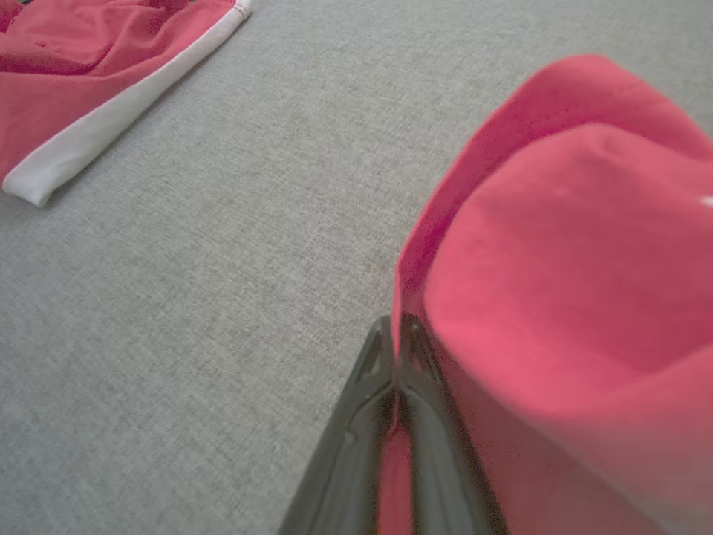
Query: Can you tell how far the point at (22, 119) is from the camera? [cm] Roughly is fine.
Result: About 17 cm from the camera.
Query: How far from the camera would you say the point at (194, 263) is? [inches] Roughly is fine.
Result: Approximately 5 in.
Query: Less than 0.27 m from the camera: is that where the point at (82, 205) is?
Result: Yep.
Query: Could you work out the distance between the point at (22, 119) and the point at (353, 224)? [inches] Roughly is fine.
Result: It comes to 6 in.
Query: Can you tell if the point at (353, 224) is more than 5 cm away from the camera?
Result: Yep.
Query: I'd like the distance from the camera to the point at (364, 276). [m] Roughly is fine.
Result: About 0.11 m.
